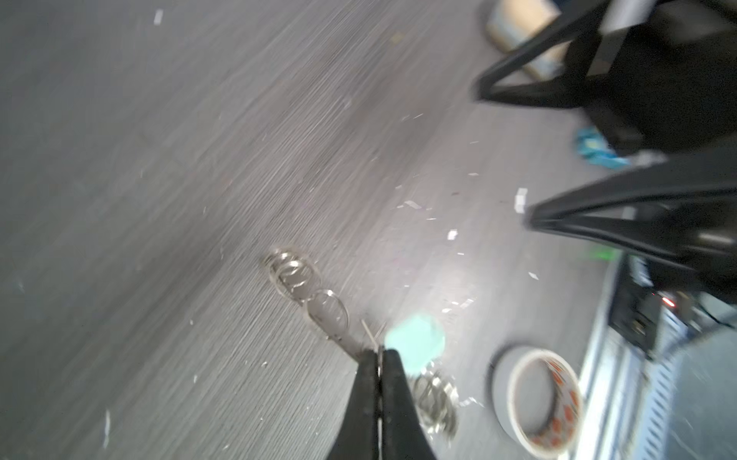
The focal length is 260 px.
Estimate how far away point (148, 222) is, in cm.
22.8
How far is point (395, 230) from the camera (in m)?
0.28
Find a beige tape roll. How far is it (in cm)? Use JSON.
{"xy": [549, 443], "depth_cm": 25.8}
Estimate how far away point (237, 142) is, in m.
0.26
